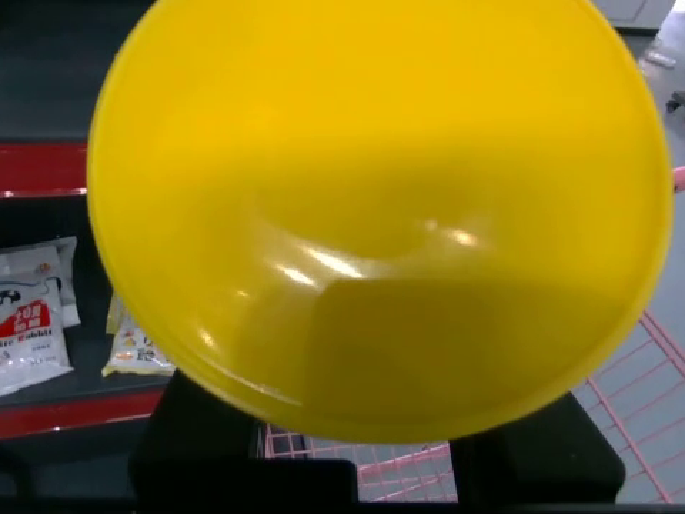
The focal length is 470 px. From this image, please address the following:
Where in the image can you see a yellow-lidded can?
[383,213]

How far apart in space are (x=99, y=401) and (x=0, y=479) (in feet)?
1.487

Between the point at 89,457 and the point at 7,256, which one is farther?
the point at 89,457

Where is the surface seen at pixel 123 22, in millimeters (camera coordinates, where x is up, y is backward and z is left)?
(250, -481, 234)

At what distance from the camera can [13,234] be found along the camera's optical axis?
0.711m

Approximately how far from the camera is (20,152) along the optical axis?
31.1 cm

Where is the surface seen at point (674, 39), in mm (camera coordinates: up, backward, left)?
(1566, -3550, -2369)

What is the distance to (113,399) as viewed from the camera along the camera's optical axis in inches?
24.09

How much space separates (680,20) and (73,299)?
4732 mm

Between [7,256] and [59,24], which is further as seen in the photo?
[7,256]

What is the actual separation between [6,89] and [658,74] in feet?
12.051

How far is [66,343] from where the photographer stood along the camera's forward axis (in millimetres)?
636

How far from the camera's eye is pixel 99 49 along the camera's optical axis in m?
0.427

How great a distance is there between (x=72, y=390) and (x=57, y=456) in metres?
0.400

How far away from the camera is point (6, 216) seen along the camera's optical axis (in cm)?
68.7

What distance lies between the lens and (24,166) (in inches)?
12.40

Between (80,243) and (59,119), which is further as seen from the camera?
(80,243)

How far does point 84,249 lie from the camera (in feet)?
2.424
